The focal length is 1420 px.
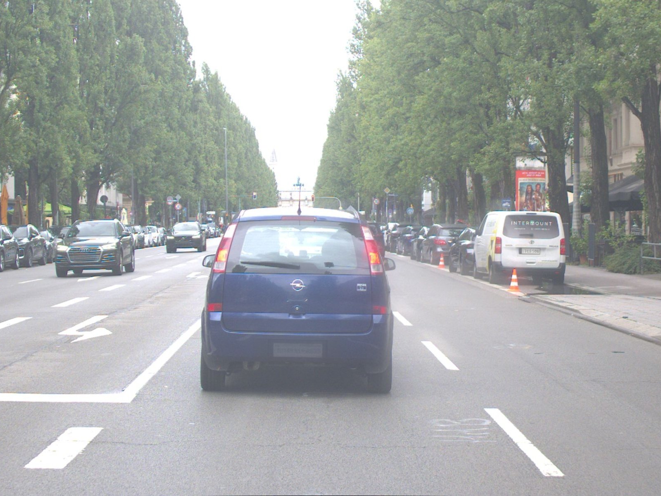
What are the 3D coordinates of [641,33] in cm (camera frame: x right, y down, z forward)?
(717, -490, 3266)

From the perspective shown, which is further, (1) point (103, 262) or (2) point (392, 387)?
(1) point (103, 262)

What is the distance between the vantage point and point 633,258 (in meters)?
41.1

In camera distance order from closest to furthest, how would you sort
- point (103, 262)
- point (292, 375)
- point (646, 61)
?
point (292, 375), point (646, 61), point (103, 262)

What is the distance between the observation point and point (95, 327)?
64.3ft

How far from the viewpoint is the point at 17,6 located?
7176cm

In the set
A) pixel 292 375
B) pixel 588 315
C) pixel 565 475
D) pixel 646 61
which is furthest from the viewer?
pixel 646 61

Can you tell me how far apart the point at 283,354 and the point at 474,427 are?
5.43 feet

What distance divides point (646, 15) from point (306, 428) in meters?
23.9

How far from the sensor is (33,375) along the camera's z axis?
45.2ft

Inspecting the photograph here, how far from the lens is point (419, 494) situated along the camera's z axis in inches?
318

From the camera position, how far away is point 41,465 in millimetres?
8738

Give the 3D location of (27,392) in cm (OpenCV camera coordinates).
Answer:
(-267, 126, 1245)

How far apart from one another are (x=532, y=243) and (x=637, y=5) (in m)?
6.52

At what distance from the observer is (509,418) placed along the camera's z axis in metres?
11.2

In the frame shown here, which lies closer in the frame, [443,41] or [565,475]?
[565,475]

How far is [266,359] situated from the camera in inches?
447

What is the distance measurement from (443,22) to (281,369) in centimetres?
5880

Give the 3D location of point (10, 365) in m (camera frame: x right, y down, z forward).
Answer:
(-3.33, 1.21, 14.73)

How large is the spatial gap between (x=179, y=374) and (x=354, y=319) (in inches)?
122

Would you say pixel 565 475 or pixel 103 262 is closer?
pixel 565 475

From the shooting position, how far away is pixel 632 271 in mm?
40629

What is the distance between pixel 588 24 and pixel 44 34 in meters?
39.7
